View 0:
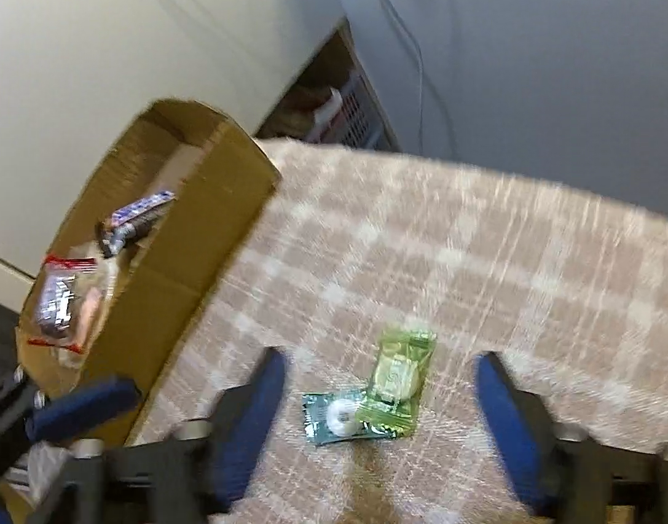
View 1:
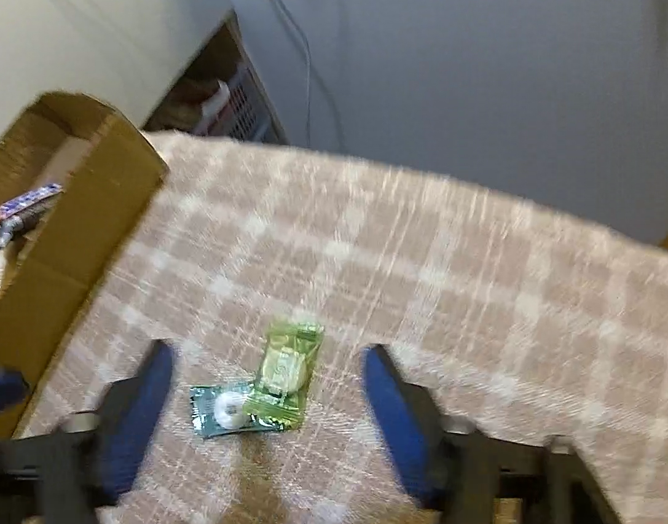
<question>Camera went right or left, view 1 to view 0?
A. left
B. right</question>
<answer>A</answer>
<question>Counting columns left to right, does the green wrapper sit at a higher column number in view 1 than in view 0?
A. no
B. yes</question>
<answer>A</answer>
